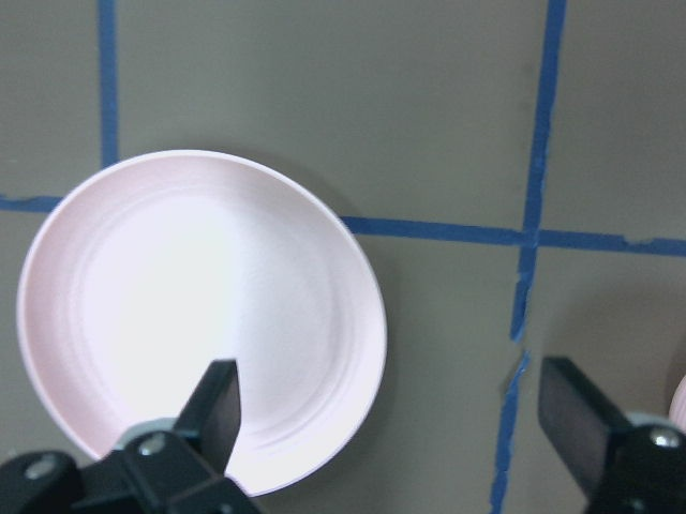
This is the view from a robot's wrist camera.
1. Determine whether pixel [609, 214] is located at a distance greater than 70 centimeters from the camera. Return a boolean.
false
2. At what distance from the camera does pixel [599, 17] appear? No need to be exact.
roughly 27 centimeters
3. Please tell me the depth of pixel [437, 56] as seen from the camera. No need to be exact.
roughly 27 centimeters
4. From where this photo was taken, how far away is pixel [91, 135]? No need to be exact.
roughly 28 centimeters
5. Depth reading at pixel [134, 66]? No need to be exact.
roughly 27 centimeters
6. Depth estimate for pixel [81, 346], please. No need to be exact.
roughly 29 centimeters
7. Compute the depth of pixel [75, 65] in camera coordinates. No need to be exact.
roughly 27 centimeters
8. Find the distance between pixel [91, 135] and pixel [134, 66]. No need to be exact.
roughly 5 centimeters
